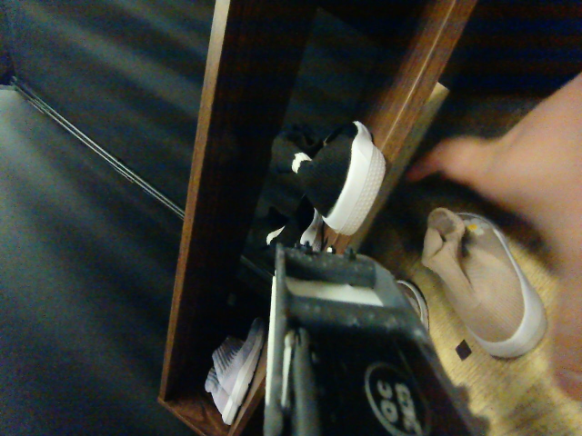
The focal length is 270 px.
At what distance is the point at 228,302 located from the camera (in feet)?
1.29

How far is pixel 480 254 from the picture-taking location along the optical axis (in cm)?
19.7

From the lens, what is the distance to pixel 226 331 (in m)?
0.34

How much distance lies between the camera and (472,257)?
205mm

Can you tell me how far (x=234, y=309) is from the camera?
38.1 cm
